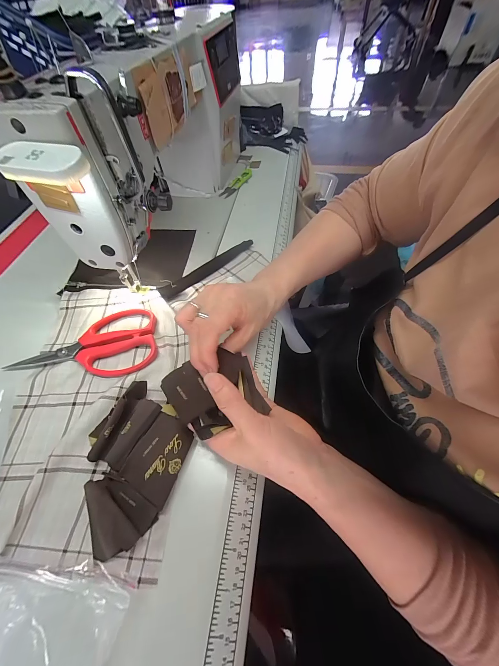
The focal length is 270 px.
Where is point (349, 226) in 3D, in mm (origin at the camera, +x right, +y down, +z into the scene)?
(120, -128, 321)

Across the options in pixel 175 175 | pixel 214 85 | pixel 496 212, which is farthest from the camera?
pixel 175 175

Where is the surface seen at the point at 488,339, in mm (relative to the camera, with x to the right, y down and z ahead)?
(159, 4, 177)

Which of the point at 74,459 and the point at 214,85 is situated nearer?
the point at 74,459

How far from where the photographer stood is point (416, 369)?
23.4cm

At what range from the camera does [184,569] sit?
214mm

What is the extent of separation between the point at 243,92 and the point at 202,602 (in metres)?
0.895

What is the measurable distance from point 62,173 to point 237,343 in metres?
0.188

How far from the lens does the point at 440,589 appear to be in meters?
0.192

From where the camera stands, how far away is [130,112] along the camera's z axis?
23.8 cm

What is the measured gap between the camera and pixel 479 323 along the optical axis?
0.180 meters

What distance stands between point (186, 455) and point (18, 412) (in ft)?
0.664

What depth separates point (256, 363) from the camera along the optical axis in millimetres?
321

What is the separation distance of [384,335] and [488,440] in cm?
12.3

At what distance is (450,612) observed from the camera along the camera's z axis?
18.7 centimetres

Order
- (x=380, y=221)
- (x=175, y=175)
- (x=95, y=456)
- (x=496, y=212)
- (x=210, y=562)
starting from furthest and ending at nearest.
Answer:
1. (x=175, y=175)
2. (x=380, y=221)
3. (x=95, y=456)
4. (x=210, y=562)
5. (x=496, y=212)

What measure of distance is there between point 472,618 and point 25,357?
1.608ft

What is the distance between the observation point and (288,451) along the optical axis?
200 mm

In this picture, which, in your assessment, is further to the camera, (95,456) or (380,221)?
(380,221)

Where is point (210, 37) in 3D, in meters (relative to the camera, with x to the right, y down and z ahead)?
(-0.056, -0.420, 0.380)

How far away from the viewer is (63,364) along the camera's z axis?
0.326 m

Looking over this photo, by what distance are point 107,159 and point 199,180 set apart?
0.287 meters
